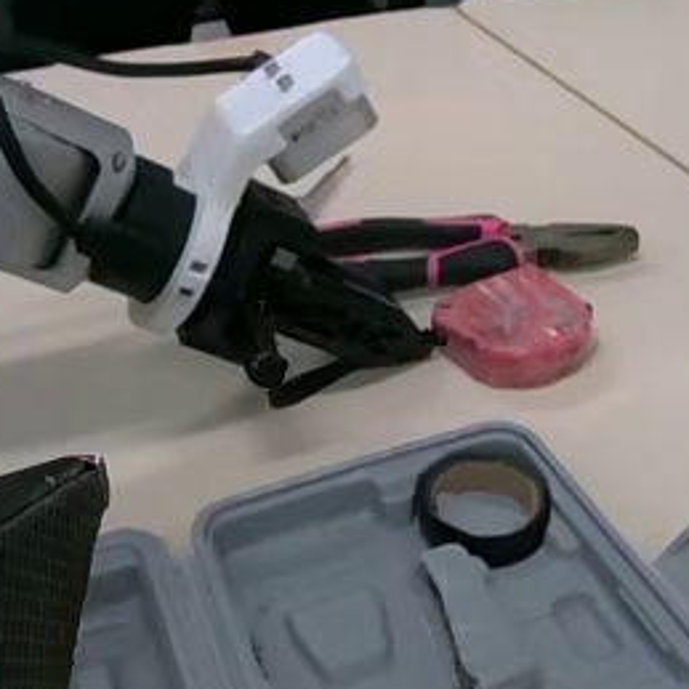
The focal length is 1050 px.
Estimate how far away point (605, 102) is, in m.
0.627
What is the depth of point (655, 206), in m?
0.518
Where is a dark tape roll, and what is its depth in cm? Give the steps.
Location: (472, 469)
Endpoints: (419, 479), (546, 527)
Span in the image = sqrt((546 - 419)^2 + (527 - 479)^2) = 136 px
Physical span: about 4.4 cm
Distance = focal length * physical span / span in the image = 1050 * 4.4 / 136 = 34.0 cm
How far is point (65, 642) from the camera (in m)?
0.091
